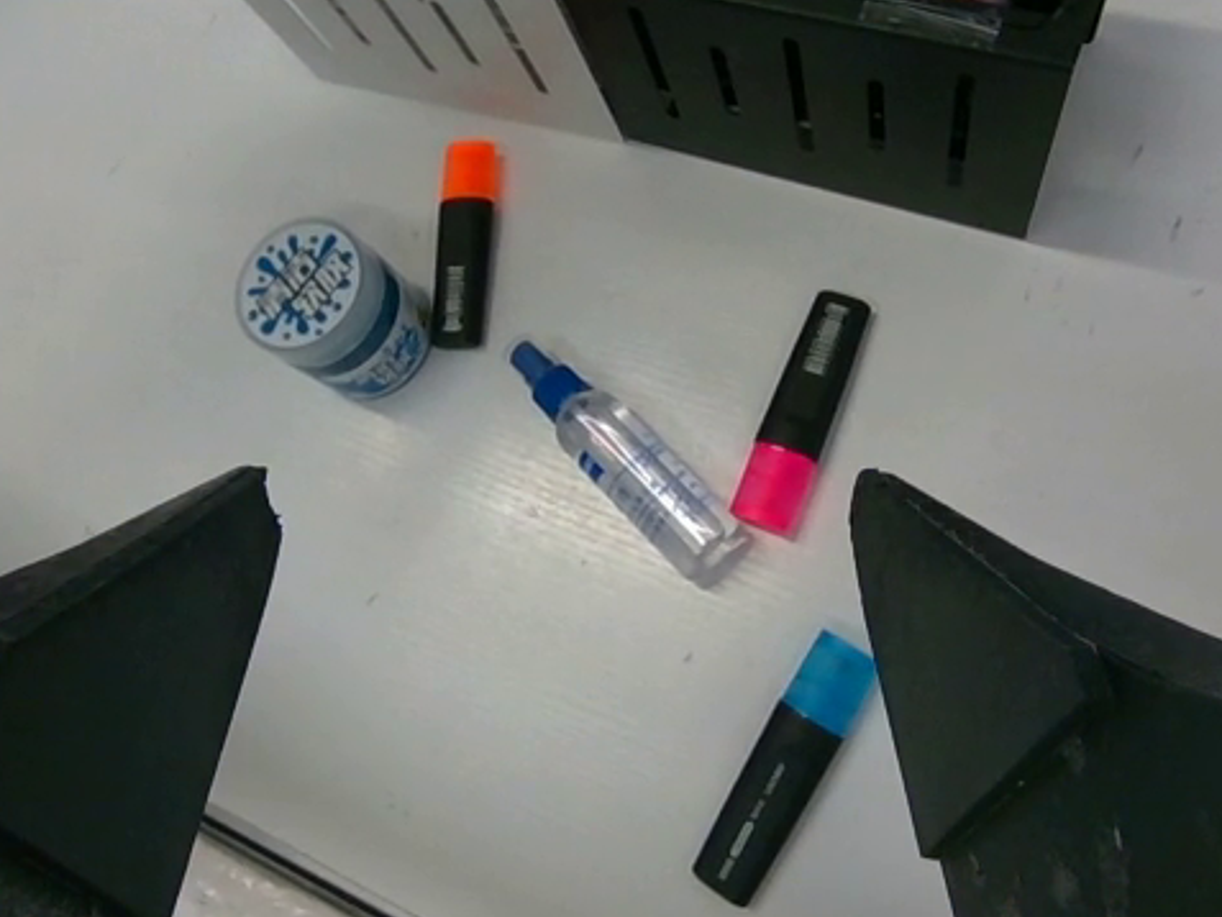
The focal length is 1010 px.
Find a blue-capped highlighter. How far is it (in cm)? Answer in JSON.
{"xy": [813, 718], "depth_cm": 37.5}
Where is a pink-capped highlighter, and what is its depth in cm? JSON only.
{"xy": [772, 498], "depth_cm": 40.3}
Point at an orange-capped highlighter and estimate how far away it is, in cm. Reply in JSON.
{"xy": [470, 185], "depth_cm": 48.9}
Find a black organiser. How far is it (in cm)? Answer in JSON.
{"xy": [744, 24], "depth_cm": 35.6}
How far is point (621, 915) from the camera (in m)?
0.386
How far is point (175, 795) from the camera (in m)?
0.116
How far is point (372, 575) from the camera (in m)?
0.456
